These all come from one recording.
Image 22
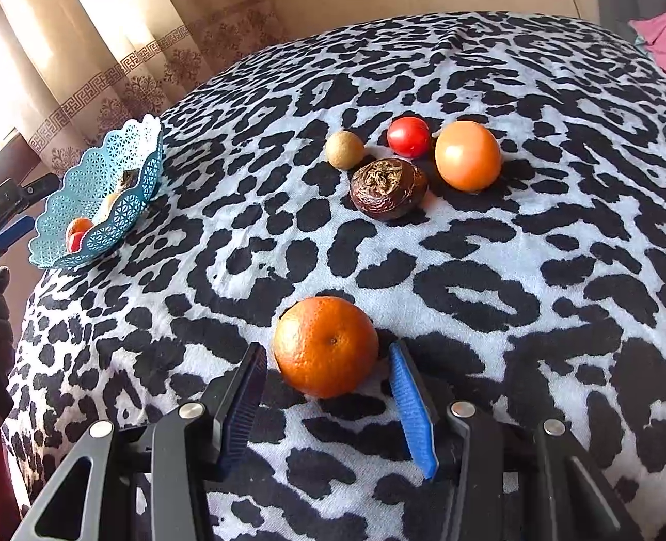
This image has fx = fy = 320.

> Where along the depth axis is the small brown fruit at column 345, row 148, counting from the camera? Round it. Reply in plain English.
Depth: 8 inches.
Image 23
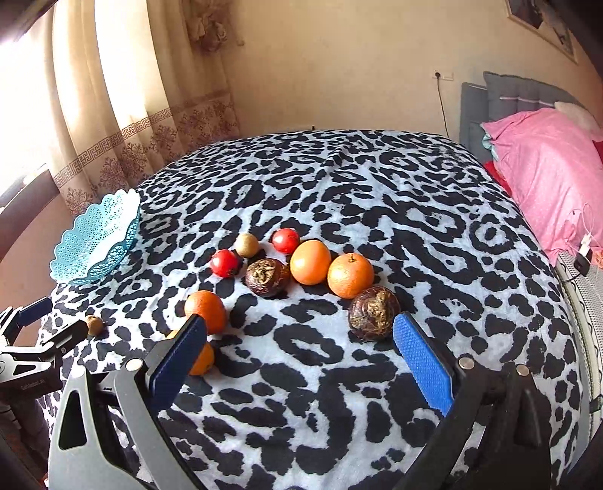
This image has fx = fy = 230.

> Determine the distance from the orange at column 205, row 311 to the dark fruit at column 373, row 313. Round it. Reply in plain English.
~5 inches
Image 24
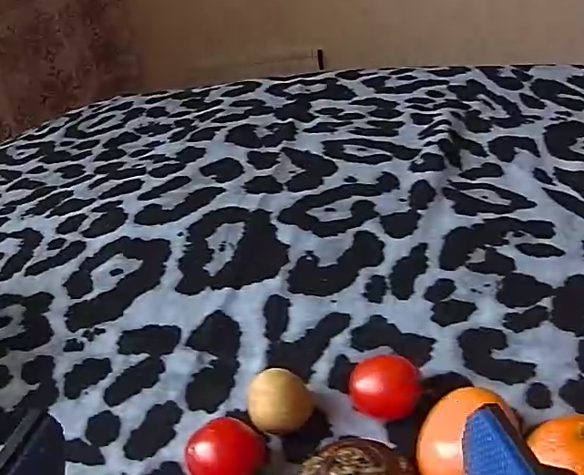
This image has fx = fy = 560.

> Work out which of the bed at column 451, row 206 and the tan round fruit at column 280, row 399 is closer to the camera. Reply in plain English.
The tan round fruit is closer.
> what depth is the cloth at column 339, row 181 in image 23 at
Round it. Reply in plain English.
The cloth at column 339, row 181 in image 23 sits about 13 inches away.
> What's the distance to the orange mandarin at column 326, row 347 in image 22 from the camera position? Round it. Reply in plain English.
Close to 4 inches.
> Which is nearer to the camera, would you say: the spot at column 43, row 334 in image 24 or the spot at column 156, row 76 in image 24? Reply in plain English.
Going with the spot at column 43, row 334 in image 24.
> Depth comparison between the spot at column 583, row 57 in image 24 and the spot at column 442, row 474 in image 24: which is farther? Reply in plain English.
The spot at column 583, row 57 in image 24 is the more distant one.
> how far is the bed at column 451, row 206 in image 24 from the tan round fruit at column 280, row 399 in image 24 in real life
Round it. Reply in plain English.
About 7 inches apart.
